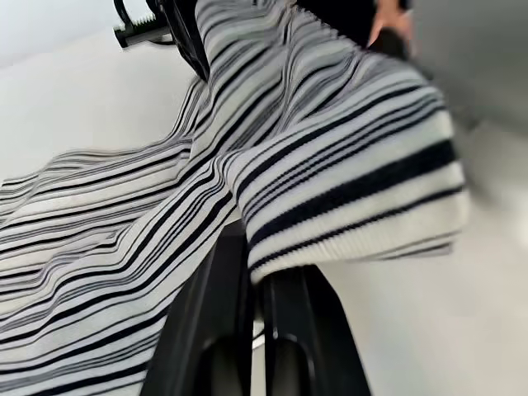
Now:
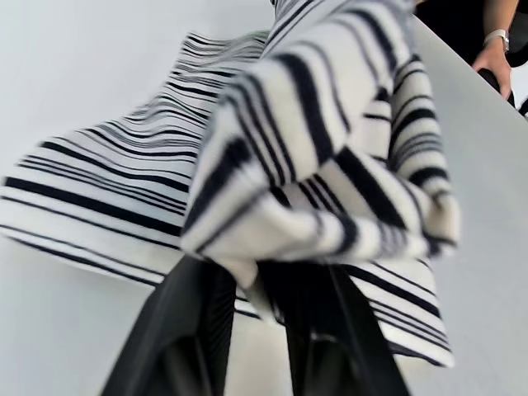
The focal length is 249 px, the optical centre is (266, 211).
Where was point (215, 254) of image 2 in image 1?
moved
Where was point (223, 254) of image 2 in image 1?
moved
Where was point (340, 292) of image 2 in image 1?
on the gripper
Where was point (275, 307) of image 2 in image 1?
on the gripper
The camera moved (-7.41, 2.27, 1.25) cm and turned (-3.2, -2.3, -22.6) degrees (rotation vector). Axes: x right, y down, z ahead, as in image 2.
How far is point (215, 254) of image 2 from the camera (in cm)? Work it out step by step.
Match in image 1: it moved, so can't triangulate
Depth ≈ 6.4 cm
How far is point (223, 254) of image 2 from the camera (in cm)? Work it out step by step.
Match in image 1: it moved, so can't triangulate
Depth ≈ 6.3 cm
